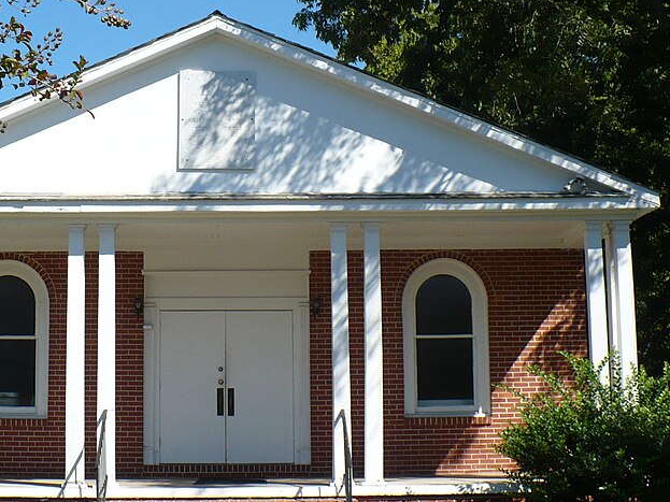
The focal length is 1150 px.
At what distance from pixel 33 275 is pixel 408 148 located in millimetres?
5858

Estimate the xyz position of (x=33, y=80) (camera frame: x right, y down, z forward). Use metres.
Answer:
(-2.06, -1.17, 7.75)

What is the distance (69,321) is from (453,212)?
15.5ft

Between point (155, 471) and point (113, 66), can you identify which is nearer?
point (113, 66)

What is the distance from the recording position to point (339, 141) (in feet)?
46.2

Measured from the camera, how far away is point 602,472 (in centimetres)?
1255

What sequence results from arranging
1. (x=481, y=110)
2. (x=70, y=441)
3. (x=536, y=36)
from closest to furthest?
(x=70, y=441)
(x=536, y=36)
(x=481, y=110)

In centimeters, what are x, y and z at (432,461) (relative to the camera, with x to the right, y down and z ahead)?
(138, 300, 1653)

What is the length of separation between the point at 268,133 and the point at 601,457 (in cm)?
536

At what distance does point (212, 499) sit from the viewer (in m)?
13.2

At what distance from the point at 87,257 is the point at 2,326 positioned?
1.57 metres

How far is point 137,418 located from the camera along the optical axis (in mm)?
16378

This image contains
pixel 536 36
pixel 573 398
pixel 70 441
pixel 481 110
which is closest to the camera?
pixel 70 441

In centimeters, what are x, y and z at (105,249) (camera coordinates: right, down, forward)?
(-275, -1, 1367)

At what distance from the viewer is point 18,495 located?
12988mm

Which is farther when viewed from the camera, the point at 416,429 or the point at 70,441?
the point at 416,429

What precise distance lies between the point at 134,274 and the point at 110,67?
13.2 feet

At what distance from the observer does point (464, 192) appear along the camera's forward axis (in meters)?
14.1

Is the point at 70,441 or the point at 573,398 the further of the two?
the point at 573,398

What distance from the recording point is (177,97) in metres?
13.9

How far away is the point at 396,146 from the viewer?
14.2 m

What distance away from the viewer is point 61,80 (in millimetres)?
7863

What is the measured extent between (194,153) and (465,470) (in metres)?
6.18
